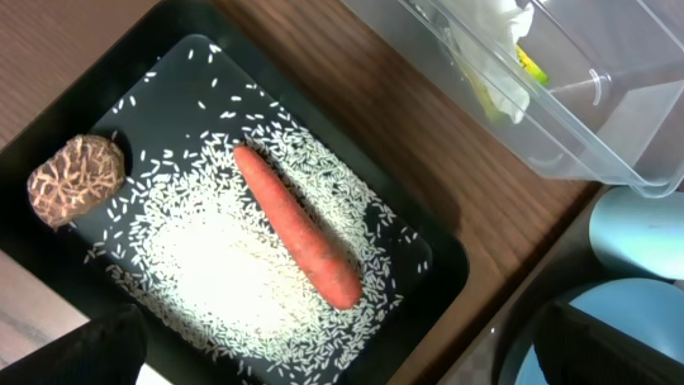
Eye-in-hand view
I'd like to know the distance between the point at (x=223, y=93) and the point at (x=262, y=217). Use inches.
3.6 inches

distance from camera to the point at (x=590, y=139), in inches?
9.5 inches

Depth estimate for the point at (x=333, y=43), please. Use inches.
12.1 inches

